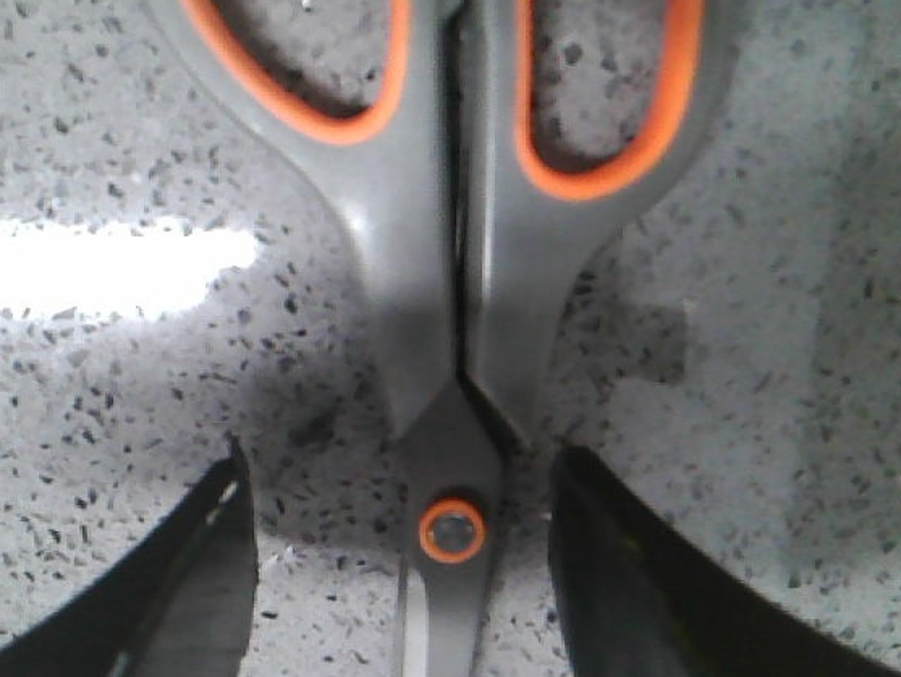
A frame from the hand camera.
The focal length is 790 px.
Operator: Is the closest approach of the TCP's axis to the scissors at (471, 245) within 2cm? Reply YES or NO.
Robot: NO
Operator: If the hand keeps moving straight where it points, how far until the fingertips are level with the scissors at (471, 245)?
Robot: Looks like 0.4in.
